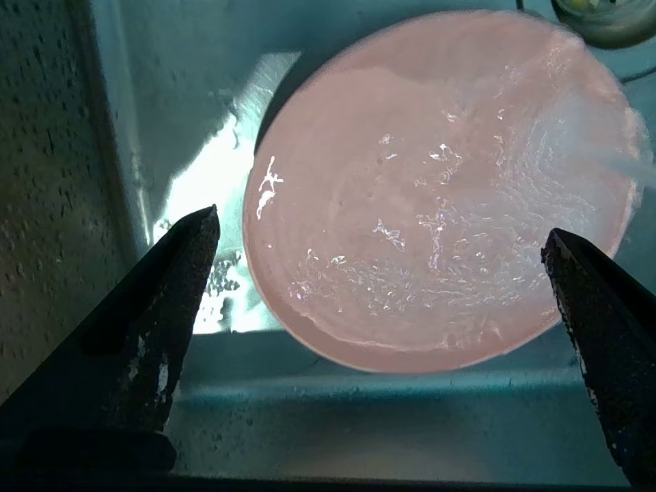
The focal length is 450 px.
Q1. pixel 87,221 vs pixel 219,288, which is further away
A: pixel 87,221 B: pixel 219,288
A1. B: pixel 219,288

Q2. pixel 42,147 vs pixel 521,389, which is further away
A: pixel 42,147 B: pixel 521,389
A2. B: pixel 521,389

Q3. pixel 559,164 vs pixel 83,68, which is further away
A: pixel 559,164 B: pixel 83,68
A3. A: pixel 559,164

Q4. What's the distance to pixel 106,180 from the camera position?
A: 1899 mm B: 205 mm C: 905 mm D: 431 mm
A4. B: 205 mm

Q5. Kindly provide the distance between pixel 87,221 and pixel 219,288.
A: 127 mm B: 36 mm C: 83 mm D: 55 mm
A5. C: 83 mm

